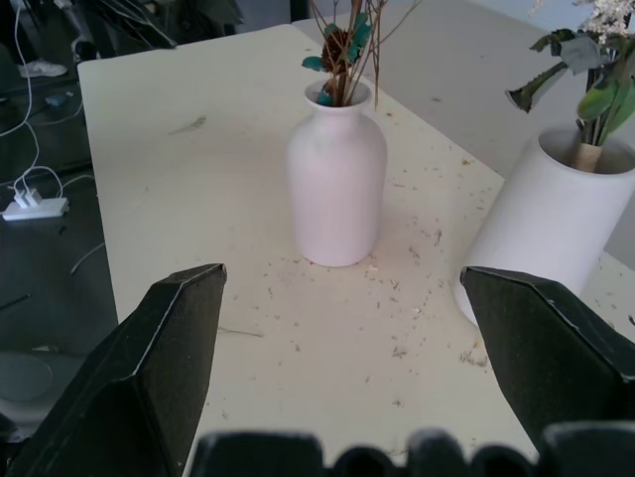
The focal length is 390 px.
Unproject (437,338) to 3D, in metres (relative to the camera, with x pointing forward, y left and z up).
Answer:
(0.283, -0.090, -0.073)

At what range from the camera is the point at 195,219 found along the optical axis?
0.38 m

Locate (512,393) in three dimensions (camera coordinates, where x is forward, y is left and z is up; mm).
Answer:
(82, -42, -33)

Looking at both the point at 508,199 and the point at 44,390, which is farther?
the point at 44,390

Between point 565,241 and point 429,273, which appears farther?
point 429,273

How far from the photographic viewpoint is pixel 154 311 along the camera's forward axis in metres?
0.07

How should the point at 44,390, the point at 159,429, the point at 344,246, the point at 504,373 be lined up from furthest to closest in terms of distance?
the point at 44,390 > the point at 344,246 > the point at 504,373 > the point at 159,429

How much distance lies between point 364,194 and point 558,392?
220 millimetres

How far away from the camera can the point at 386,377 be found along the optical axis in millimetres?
263

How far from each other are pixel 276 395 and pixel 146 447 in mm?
206

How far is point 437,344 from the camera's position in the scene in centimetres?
28.0

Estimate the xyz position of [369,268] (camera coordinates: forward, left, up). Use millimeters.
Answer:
(330, -48, -26)

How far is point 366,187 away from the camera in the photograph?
0.28 meters

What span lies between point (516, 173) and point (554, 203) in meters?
0.03

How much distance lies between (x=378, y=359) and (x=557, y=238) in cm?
13.6

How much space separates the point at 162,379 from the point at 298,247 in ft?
0.91

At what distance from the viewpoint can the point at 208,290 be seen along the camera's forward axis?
9.0 centimetres

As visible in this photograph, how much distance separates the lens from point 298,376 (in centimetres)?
26.4

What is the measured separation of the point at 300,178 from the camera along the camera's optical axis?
11.10 inches

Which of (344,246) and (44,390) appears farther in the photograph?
(44,390)

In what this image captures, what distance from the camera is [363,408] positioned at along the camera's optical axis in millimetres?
249

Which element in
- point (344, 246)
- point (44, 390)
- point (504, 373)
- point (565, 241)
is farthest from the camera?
point (44, 390)

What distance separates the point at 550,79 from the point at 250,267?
244 mm
